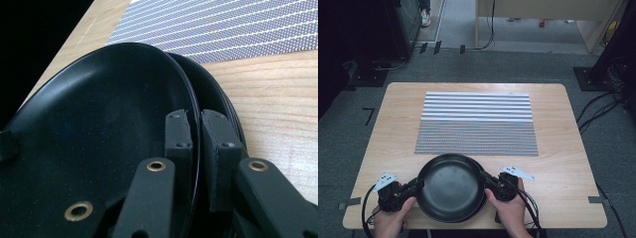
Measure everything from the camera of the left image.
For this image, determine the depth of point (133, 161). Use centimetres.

I'd estimate 17 centimetres.

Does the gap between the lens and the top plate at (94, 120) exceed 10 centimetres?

Yes.

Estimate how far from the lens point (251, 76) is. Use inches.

Looks like 6 inches.

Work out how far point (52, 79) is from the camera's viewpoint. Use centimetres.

It's about 22 centimetres away.

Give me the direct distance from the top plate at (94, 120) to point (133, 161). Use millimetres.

Around 61 millimetres.

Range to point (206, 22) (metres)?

Point (206, 22) sits about 0.22 metres away.

